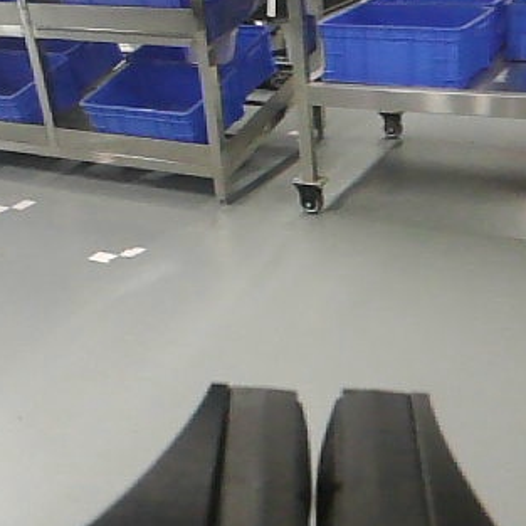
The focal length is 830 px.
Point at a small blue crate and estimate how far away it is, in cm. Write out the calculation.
Position in the image: (377, 44)
Edges: (325, 45), (491, 45)
Span in the image = 491 - 325 = 166 px
Real span: about 45.2 cm
Depth = focal length * real span / span in the image = 830 * 45.2 / 166 = 226.0 cm
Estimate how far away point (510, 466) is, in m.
1.403
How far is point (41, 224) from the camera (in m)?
2.439
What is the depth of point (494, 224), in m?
2.247
